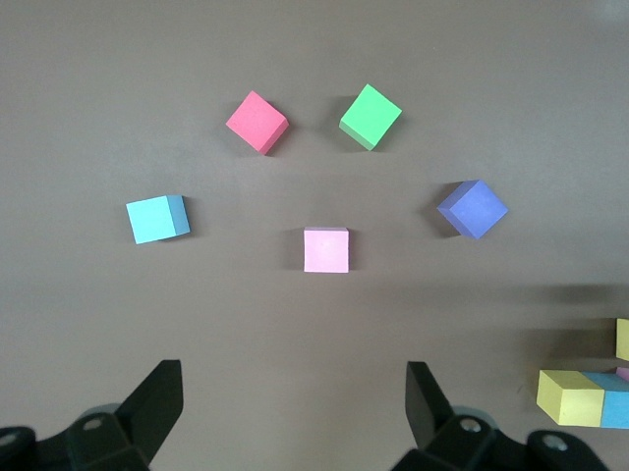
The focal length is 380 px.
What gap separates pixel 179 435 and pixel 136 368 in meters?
0.14

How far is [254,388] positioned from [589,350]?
554mm

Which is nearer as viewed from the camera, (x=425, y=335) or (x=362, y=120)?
(x=362, y=120)

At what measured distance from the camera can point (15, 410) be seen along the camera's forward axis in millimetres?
635

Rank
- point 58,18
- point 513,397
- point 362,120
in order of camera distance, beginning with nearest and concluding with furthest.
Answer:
point 362,120
point 58,18
point 513,397

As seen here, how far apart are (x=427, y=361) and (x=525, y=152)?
364mm

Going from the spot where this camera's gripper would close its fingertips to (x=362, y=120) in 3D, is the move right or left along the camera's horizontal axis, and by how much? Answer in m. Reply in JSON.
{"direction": "right", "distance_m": 0.071}

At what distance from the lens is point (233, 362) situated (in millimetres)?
625

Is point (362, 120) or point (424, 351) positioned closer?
point (362, 120)

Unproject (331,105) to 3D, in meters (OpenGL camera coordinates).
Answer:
(0.021, 0.203, -0.574)

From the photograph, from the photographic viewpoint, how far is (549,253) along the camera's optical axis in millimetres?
599

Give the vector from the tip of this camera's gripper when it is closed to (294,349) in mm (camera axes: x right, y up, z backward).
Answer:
(-28, -118, -457)

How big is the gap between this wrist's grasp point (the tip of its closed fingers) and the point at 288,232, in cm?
44.1

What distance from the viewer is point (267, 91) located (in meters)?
0.57

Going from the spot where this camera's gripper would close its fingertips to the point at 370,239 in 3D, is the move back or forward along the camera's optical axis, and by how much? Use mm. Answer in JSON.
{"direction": "forward", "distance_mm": 434}

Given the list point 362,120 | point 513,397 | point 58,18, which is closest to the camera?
point 362,120

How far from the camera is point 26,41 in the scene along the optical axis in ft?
1.85

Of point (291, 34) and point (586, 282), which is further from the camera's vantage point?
point (586, 282)

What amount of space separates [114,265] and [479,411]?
639 mm

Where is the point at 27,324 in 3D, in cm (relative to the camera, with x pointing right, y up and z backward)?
(-47.5, -13.9, -61.7)

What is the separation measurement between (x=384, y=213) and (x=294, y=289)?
0.19 meters

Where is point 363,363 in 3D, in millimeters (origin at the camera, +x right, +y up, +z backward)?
(75, -203, -623)

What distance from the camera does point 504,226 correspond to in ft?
1.95

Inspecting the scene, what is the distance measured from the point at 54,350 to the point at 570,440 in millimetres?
738

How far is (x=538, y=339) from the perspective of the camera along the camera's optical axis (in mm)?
616

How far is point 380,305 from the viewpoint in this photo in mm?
611

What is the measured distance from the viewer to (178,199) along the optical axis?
57.3 cm
